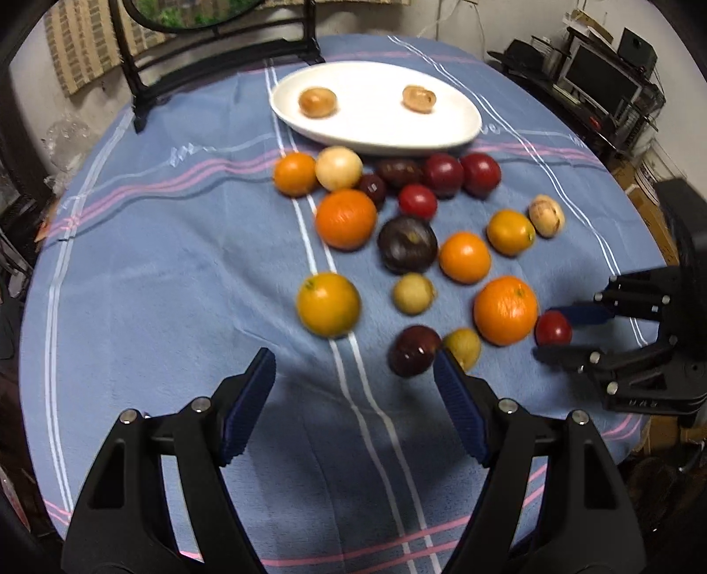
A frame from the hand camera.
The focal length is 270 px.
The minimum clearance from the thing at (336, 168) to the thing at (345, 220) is 0.6 inches.
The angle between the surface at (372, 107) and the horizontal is 2°.
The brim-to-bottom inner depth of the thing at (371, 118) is 1.2 inches.
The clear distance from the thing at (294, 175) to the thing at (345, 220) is 1.4 inches.
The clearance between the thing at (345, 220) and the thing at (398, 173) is 1.3 inches.
